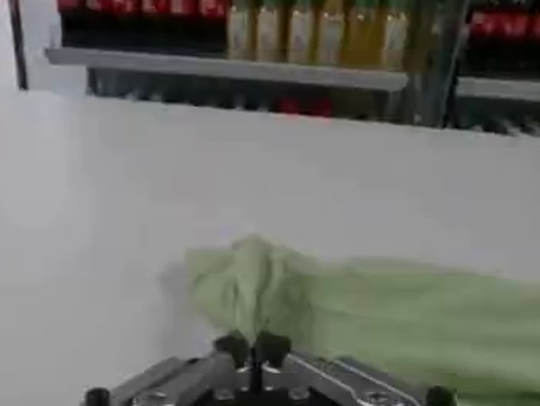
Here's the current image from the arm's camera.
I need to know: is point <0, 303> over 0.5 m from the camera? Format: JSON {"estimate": false}
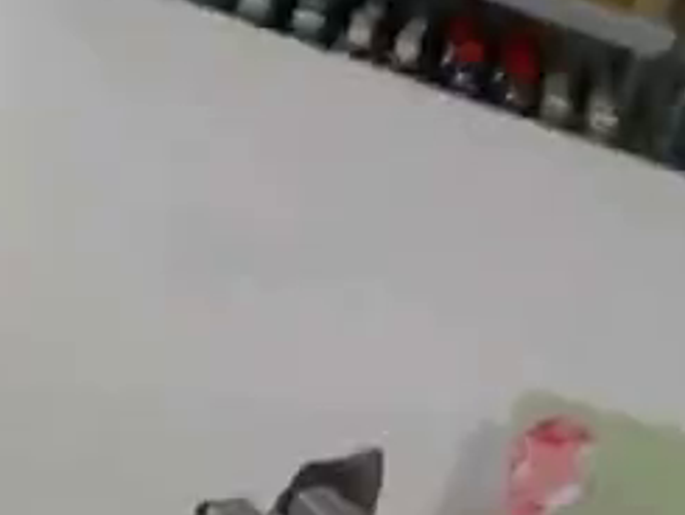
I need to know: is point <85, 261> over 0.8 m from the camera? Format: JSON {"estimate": false}
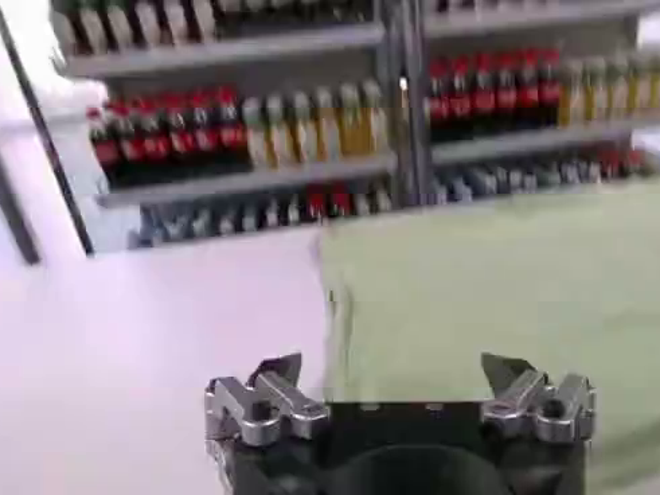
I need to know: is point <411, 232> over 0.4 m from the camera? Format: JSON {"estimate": true}
